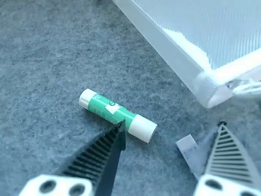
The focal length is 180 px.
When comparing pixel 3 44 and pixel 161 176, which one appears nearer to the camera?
pixel 161 176

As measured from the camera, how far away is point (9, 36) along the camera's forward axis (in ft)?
0.82

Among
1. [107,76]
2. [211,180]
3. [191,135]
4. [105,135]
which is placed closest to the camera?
[211,180]

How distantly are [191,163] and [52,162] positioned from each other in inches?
5.47

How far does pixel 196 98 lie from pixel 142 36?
0.10 metres

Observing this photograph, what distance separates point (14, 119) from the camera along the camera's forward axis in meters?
0.21

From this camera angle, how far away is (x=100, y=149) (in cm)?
10.0

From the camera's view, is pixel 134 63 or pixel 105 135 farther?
pixel 134 63

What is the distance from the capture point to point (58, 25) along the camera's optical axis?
0.24 metres

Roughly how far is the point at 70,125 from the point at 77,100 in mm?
28

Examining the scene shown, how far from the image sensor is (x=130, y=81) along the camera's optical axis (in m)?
0.21

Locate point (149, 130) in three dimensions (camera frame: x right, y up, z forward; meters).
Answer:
(0.017, -0.031, 0.177)

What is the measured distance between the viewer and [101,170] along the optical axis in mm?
86

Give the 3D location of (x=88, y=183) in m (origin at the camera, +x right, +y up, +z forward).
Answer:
(-0.017, -0.034, 0.075)

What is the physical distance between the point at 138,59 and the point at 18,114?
0.497 ft

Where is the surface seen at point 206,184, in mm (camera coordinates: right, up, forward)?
(30, -34, 73)

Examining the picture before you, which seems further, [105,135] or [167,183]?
[167,183]

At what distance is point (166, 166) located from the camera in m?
0.18

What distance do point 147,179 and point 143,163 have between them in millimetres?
15

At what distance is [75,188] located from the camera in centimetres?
7.4

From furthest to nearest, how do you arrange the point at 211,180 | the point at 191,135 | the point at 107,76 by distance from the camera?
the point at 107,76
the point at 191,135
the point at 211,180

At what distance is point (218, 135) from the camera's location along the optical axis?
0.10m

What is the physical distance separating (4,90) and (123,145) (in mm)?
184
